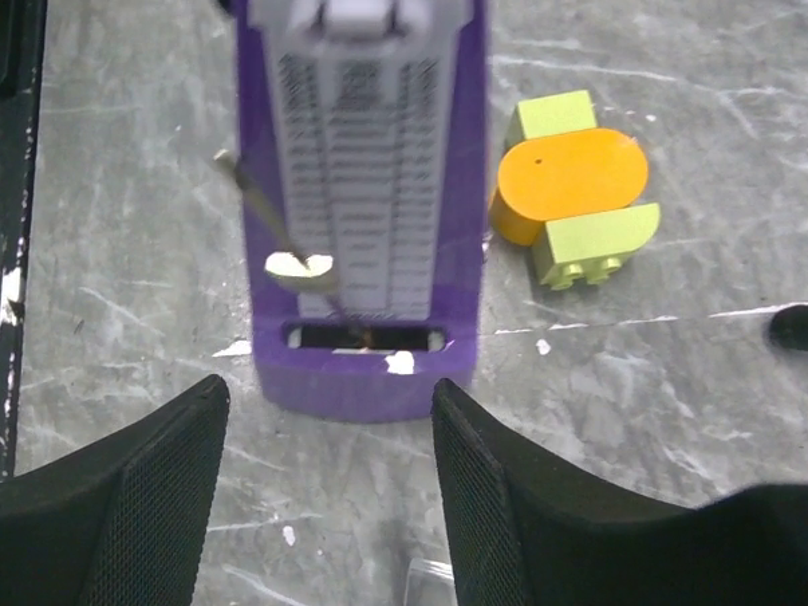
> Once the image is turned upside down by a half-turn rotation, is the orange-and-yellow-green block at (572, 174) on the left or right of the purple wedge metronome at (363, 70)?
left
> If the orange-and-yellow-green block at (572, 174) must end up exactly halfway across the photo, which way does it travel, left or right?
left
> To focus on the orange-and-yellow-green block at (572, 174) instead of the purple wedge metronome at (363, 70), should a photographer set the lens nearer or farther?
farther
